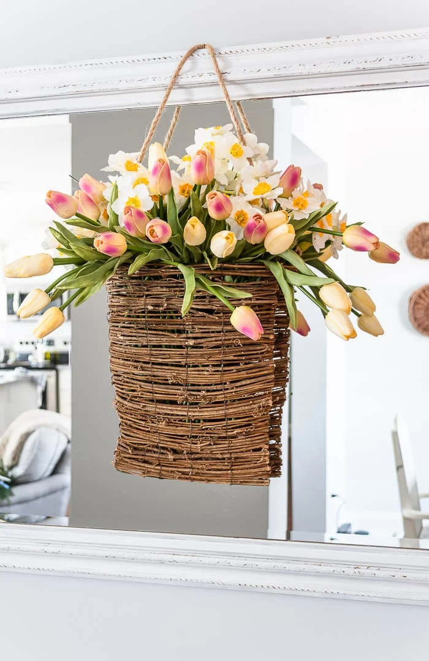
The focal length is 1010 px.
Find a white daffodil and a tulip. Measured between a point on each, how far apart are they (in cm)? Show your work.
White daffodil: at (304, 200), depth ≈ 140.3 cm
Tulip: at (30, 266), depth ≈ 140.4 cm
Offset in the image plane ≈ 39.4 cm
Depth offset = 140.4 - 140.3 = 0.1 cm
Distance = sqrt(offset in the image plane^2 + depth offset^2) = sqrt(39.4^2 + 0.1^2) = 39.4 cm
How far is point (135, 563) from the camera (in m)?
1.654
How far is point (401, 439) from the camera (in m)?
1.564
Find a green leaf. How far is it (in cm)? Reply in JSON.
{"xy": [284, 289], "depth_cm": 135.6}
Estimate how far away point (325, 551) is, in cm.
157.5
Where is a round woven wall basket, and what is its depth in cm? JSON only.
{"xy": [196, 377], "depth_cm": 140.7}
